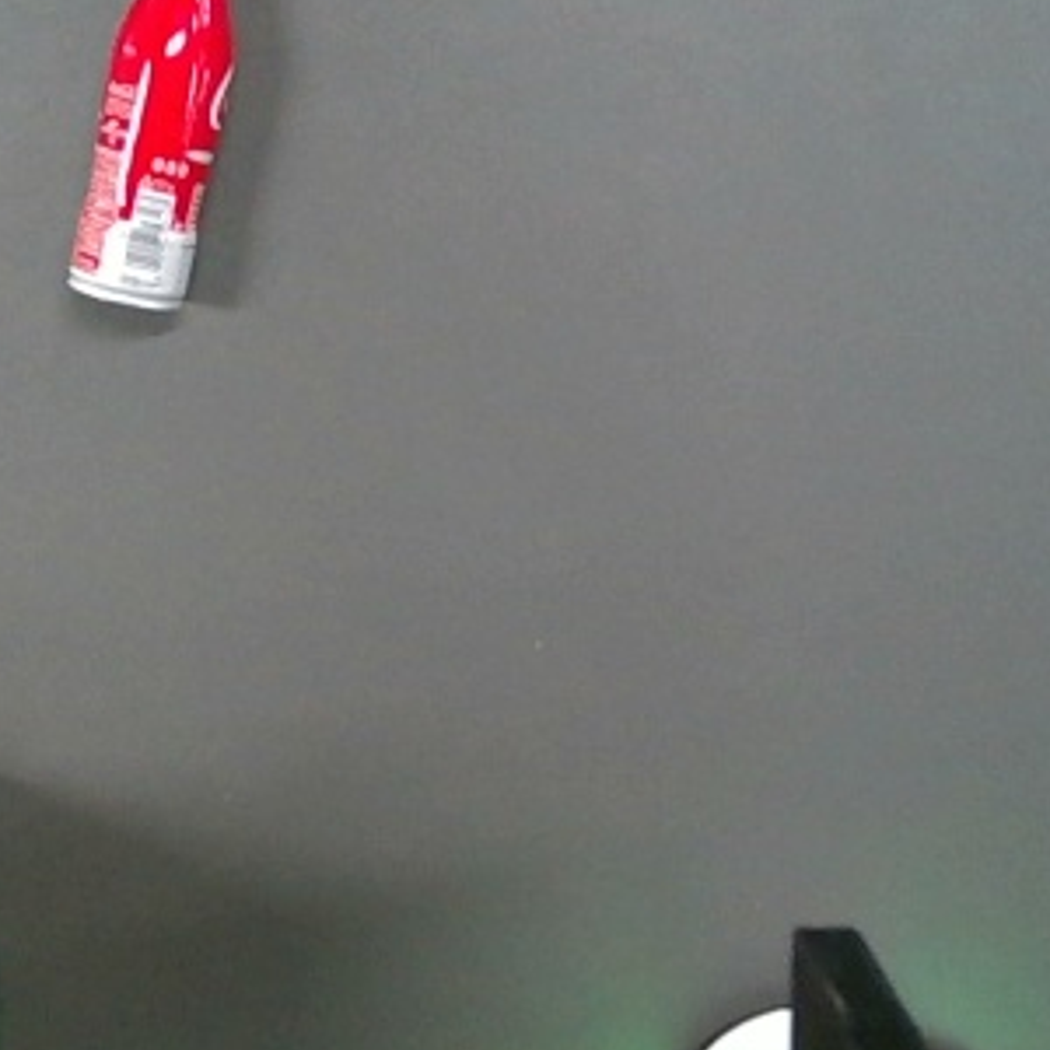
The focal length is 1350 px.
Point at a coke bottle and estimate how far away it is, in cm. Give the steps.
Location: (148, 166)
Endpoints: (106, 75), (223, 99)
Size in pixels = √((223 - 106)² + (99 - 75)²) = 119 px
Real size ≈ 5.0 cm
Depth = focal length · real size / size in pixels = 1350 · 5.0 / 119 = 56.7 cm
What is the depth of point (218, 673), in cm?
67.3
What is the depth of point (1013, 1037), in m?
0.707
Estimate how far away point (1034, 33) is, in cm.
61.2
